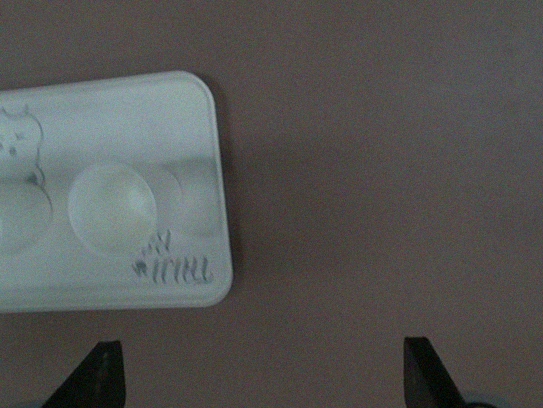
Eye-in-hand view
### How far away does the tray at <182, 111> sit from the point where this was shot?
17.5 inches

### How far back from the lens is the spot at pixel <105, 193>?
17.1 inches

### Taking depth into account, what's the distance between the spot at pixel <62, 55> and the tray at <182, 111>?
5.3 inches

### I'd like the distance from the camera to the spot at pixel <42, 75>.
18.5 inches

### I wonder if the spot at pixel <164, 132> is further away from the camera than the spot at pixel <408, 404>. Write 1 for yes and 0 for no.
1

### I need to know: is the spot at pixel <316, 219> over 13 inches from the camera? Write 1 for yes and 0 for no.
1

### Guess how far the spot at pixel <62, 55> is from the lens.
18.2 inches

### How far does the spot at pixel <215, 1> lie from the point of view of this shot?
16.7 inches

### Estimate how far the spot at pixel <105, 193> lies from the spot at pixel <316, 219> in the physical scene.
7.6 inches

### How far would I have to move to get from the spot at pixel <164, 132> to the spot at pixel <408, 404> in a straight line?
14.3 inches

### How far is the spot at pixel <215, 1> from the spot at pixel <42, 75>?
7.5 inches

